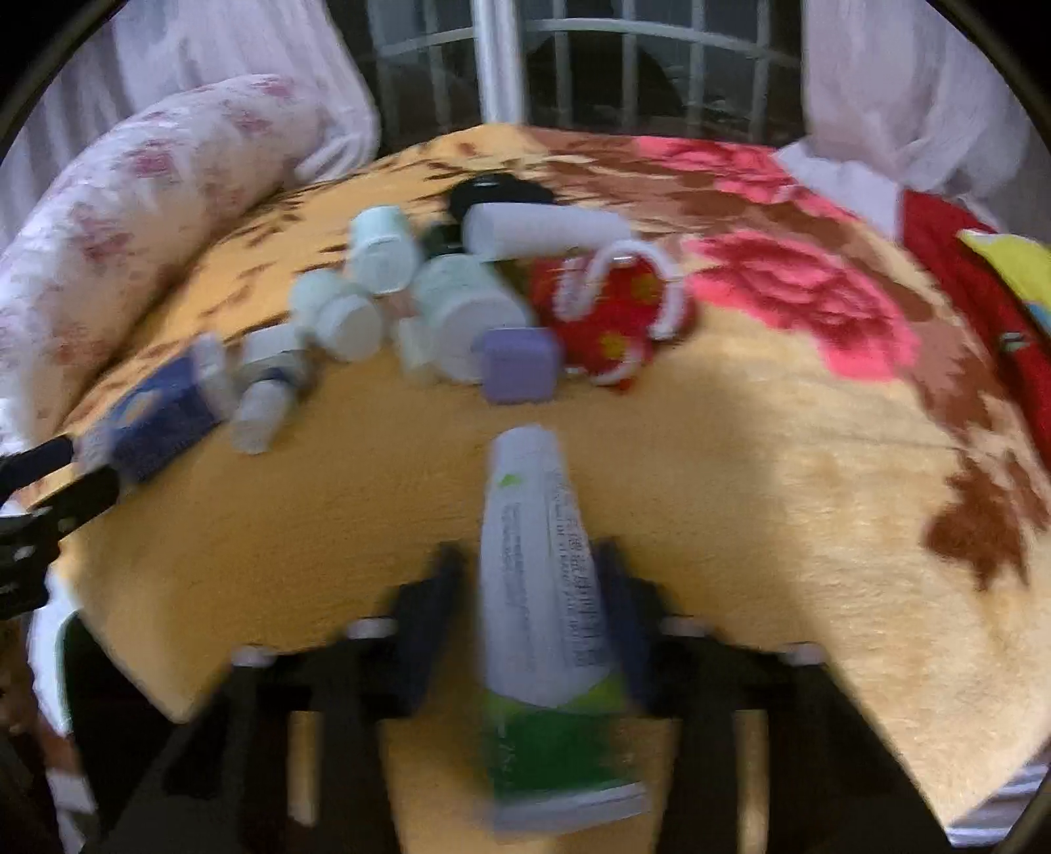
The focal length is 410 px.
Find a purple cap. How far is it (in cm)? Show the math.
Position in the image: (517, 366)
Edge pixels: (481, 369), (561, 362)
Size in the image = √((561 − 481)² + (369 − 362)²) = 80 px
Real size ≈ 3.4 cm
Distance from the camera = focal length × real size ÷ size in the image = 410 × 3.4 ÷ 80 = 17.4 cm
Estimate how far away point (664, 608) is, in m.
0.084
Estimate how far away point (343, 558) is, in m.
0.113
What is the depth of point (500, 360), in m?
0.167
